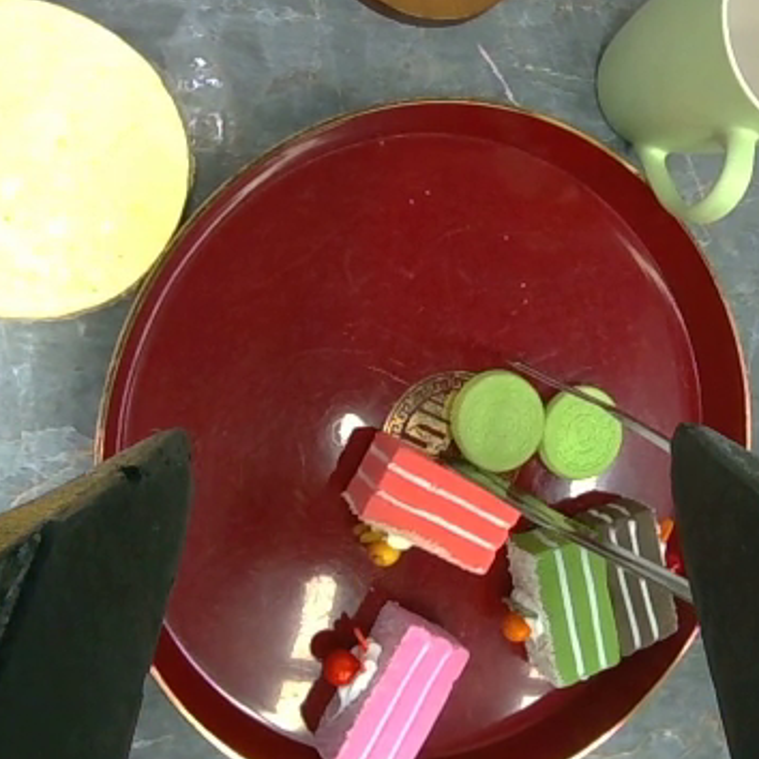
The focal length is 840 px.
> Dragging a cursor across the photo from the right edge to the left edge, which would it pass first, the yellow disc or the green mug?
the green mug
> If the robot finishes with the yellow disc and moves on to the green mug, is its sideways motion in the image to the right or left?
right
